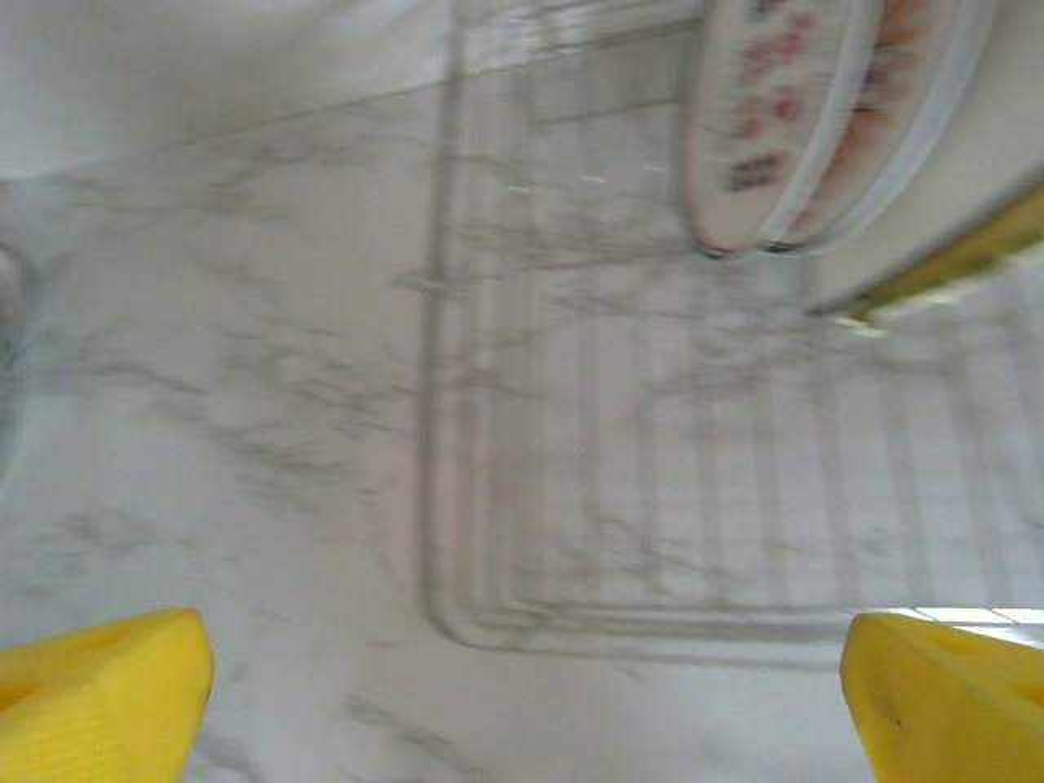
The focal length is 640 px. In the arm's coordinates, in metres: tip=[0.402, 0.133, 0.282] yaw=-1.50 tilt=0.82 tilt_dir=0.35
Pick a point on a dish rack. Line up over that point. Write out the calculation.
Dish rack: at (679, 465)
Where the gripper would land: (673, 637)
Gap right in the image: about 0.009 m
Gap up in the image: about 0.091 m
Image right, in the arm's axes = (cos(yaw), sin(yaw)) = (cos(-1.50), sin(-1.50)) = (0.071, -0.997)
Image up, in the arm's axes = (-sin(yaw), cos(yaw)) = (0.997, 0.071)
Move = gap right * image right + gap up * image up = 0.009 * (0.071, -0.997) + 0.091 * (0.997, 0.071) = (0.091, -0.003) m
Goal = tip + move = (0.402, 0.133) + (0.091, -0.003) = (0.493, 0.130) m
Distance to move = sqrt(0.091^2 + (-0.003)^2) = 0.091 m
Already lined up (within 0.02 m)? 0.091 >= 0.02, so no
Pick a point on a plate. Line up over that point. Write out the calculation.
Plate: at (777, 66)
Where the gripper would land: (673, 637)
Gap right in the image: about 0.076 m
Gap up in the image: about 0.255 m
Image right, in the arm's axes = (cos(yaw), sin(yaw)) = (cos(-1.50), sin(-1.50)) = (0.071, -0.997)
Image up, in the arm's axes = (-sin(yaw), cos(yaw)) = (0.997, 0.071)
Move = gap right * image right + gap up * image up = 0.076 * (0.071, -0.997) + 0.255 * (0.997, 0.071) = (0.260, -0.058) m
Goal = tip + move = (0.402, 0.133) + (0.260, -0.058) = (0.662, 0.075) m
Distance to move = sqrt(0.260^2 + (-0.058)^2) = 0.266 m
Already lined up (within 0.02 m)? 0.266 >= 0.02, so no
